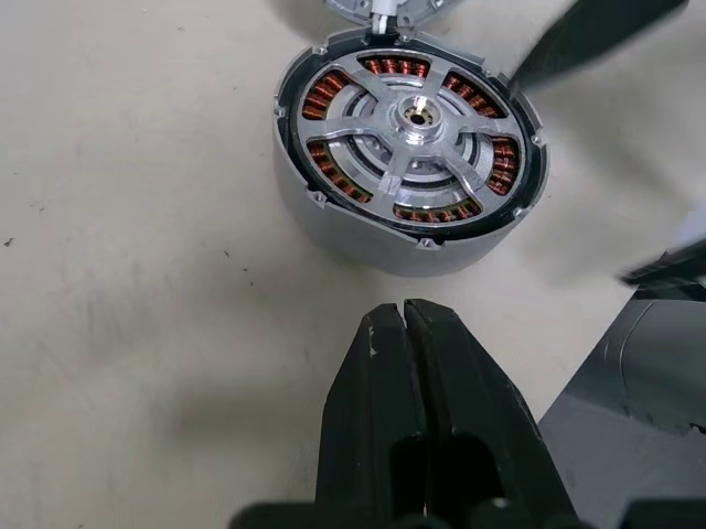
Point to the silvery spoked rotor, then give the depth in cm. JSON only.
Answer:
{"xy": [418, 137], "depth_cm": 13.5}

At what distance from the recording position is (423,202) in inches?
5.06

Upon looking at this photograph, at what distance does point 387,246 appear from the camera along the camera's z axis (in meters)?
0.126

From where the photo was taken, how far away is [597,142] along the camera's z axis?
196 millimetres

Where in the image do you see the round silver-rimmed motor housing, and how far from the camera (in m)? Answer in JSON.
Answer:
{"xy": [364, 236], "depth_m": 0.125}

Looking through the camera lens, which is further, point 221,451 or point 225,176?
point 225,176

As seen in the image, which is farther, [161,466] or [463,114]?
[463,114]

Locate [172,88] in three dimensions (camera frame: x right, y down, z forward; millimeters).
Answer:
(-66, -65, 158)

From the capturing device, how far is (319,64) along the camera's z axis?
14.4 cm

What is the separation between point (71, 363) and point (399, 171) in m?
0.106

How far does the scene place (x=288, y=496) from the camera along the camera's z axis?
0.116 meters

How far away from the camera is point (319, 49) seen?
0.472 feet

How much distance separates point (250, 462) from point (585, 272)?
136 mm

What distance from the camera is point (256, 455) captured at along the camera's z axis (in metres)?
0.118

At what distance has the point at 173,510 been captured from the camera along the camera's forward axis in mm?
110

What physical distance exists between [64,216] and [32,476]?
0.073 metres

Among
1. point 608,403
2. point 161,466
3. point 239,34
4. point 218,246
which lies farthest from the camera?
point 608,403

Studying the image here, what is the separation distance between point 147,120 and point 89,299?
0.217 ft

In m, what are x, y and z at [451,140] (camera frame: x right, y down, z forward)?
(0.031, -0.040, 0.136)
